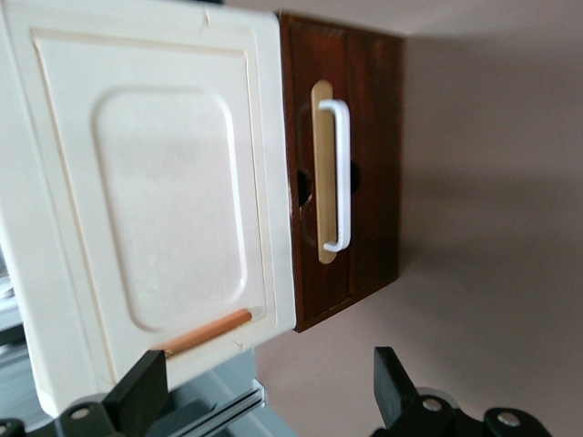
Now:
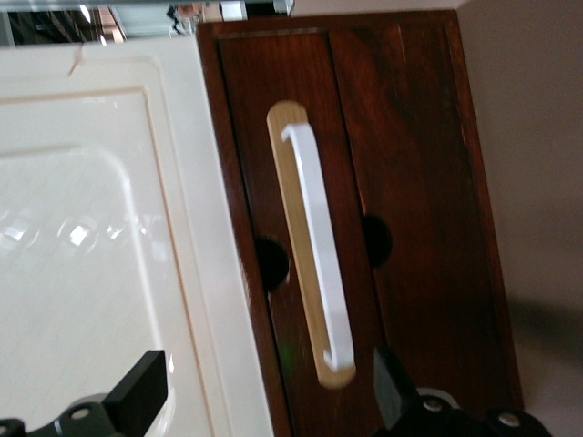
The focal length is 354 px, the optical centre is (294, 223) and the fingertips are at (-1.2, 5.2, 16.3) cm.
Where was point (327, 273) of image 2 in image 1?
[345, 198]
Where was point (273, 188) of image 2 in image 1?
[309, 139]
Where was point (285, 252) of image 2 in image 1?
[310, 181]
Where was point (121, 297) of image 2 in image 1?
[220, 205]
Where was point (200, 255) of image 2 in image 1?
[268, 180]
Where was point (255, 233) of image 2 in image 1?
[297, 168]
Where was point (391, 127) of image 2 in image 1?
[368, 107]
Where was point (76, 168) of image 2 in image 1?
[200, 107]
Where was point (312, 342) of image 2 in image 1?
[319, 237]
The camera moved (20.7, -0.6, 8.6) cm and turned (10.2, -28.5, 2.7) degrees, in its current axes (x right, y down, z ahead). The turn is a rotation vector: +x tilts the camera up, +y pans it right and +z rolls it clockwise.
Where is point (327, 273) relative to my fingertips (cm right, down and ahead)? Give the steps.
Match in image 1: (345, 198)
Lens distortion: small
Corrected for the turn = (345, 198) rotated by (-10.2, 28.5, -2.7) degrees = (559, 256)
Disparity in x = 559 − 327 = 232 px
Pixels from centre = 559 − 294 = 265 px
Depth = (focal length × move right − pixels from centre × move ahead) ÷ disparity = (354 × 20.7 − 265 × 8.6) ÷ 232 = (7327.8 − 2279) ÷ 232 = 5048.8 ÷ 232 = 21.8 cm
Right of the camera = (x − centre x) × depth ÷ focal length = (327 − 294) × 21.8 ÷ 354 = 2.0 cm
Down from the camera = (y − centre y) × depth ÷ focal length = (273 − 223) × 21.8 ÷ 354 = 3.1 cm
From the fingertips = (right, down, depth) − fingertips = (2.0, 3.1, 21.8) − (-1.2, 5.2, 16.3) = (3.2, -2.1, 5.5) cm
Between the fingers? no
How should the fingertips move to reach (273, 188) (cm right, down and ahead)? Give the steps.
Match in image 1: (309, 139)
Lens distortion: small
Corrected for the turn = (309, 139) rotated by (-10.2, 28.5, -2.7) degrees = (500, 192)
Disparity in x = 500 − 273 = 227 px
Pixels from centre = 500 − 294 = 206 px
Depth = (focal length × move right − pixels from centre × move ahead) ÷ disparity = (354 × 20.7 − 206 × 8.6) ÷ 227 = (7327.8 − 1771.6) ÷ 227 = 5556.2 ÷ 227 = 24.5 cm
Right of the camera = (x − centre x) × depth ÷ focal length = (273 − 294) × 24.5 ÷ 354 = -1.5 cm
Down from the camera = (y − centre y) × depth ÷ focal length = (188 − 223) × 24.5 ÷ 354 = -2.4 cm
From the fingertips = (right, down, depth) − fingertips = (-1.5, -2.4, 24.5) − (-1.2, 5.2, 16.3) = (-0.3, -7.6, 8.2) cm
Between the fingers? no
